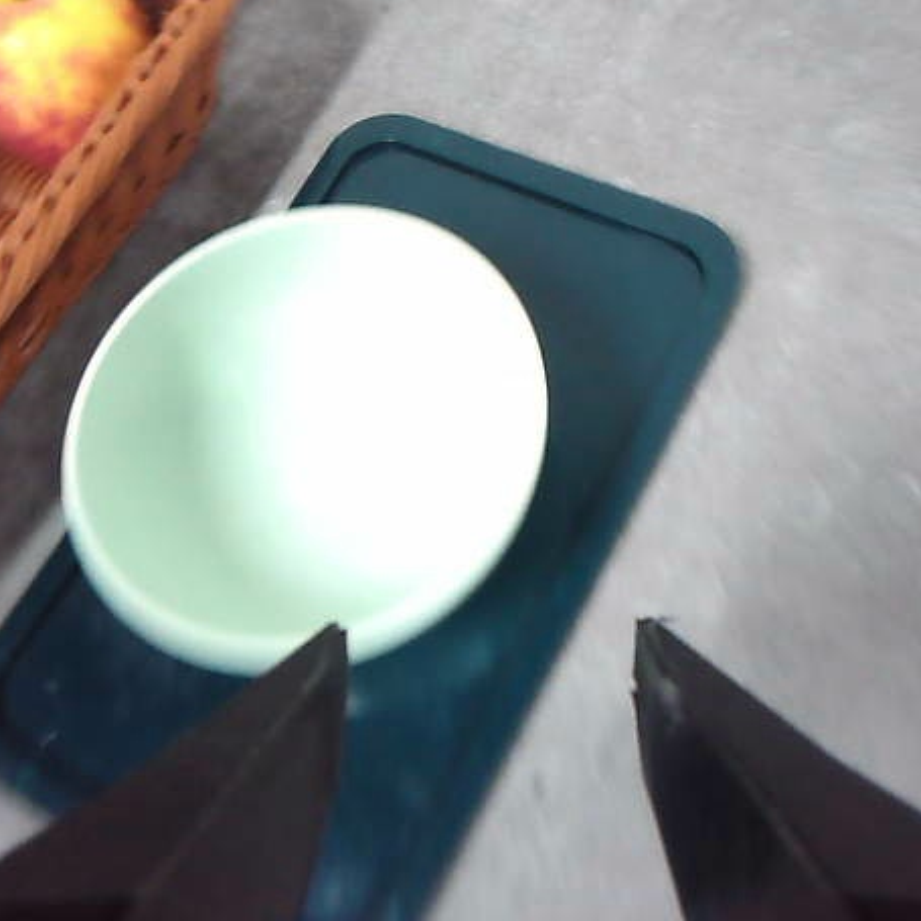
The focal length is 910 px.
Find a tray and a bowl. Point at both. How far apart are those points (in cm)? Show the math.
Tray: pixel (624, 278), depth ≈ 31.5 cm
Bowl: pixel (304, 436), depth ≈ 30.0 cm
Offset across the image ≈ 12.0 cm
Depth offset = 31.5 - 30.0 = 1.5 cm
Total distance = √(offset across the image² + depth offset²) = √(12.0² + 1.5²) = 12.1 cm
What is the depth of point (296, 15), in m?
0.386
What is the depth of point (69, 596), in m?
0.299
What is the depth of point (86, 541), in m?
0.241
